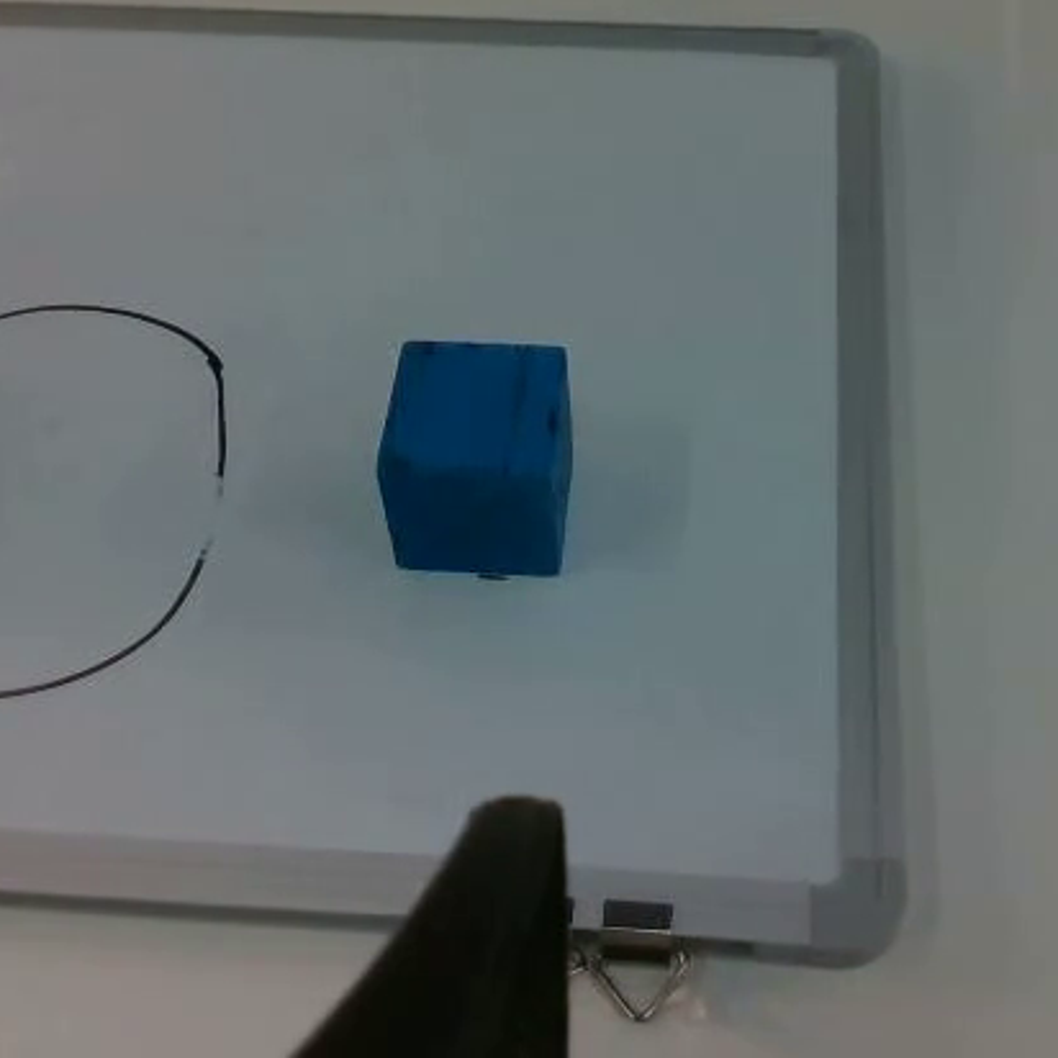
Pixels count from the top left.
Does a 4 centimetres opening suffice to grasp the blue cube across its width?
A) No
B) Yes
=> A)
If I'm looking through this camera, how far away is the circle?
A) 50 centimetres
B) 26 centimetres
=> A)
